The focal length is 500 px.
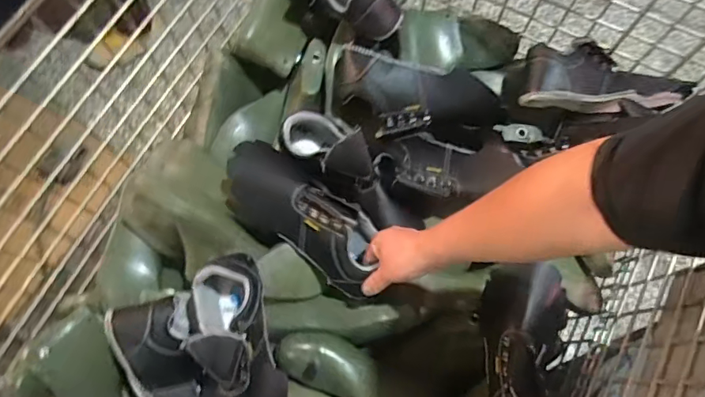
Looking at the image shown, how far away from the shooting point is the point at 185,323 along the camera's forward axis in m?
0.765

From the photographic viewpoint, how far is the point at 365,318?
759mm

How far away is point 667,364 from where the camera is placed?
1.825 ft

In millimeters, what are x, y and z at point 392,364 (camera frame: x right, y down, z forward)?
(63, 262, 789)

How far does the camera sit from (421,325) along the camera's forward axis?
813 millimetres

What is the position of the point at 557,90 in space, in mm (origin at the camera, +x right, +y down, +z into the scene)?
(329, -173, 798)

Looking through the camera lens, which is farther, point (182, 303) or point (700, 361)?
point (182, 303)

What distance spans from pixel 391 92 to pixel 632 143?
471 millimetres

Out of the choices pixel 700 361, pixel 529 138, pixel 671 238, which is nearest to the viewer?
pixel 671 238

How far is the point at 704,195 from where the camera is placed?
29.7cm

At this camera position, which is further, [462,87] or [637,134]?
[462,87]

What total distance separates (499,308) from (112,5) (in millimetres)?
1295

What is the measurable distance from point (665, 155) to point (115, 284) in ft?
2.577

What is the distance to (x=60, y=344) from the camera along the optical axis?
706mm

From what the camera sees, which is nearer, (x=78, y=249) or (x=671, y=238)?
(x=671, y=238)

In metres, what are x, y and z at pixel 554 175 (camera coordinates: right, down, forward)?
(0.178, -0.020, 0.438)

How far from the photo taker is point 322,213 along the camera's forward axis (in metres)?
0.692

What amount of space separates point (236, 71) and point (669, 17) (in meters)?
0.708

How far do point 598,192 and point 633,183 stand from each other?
3.3 cm

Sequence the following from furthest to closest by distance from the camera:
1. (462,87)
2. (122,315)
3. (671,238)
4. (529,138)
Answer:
(529,138) → (462,87) → (122,315) → (671,238)

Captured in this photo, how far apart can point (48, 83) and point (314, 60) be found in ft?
3.596

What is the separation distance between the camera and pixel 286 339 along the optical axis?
2.516 feet

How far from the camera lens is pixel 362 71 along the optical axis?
0.786 metres
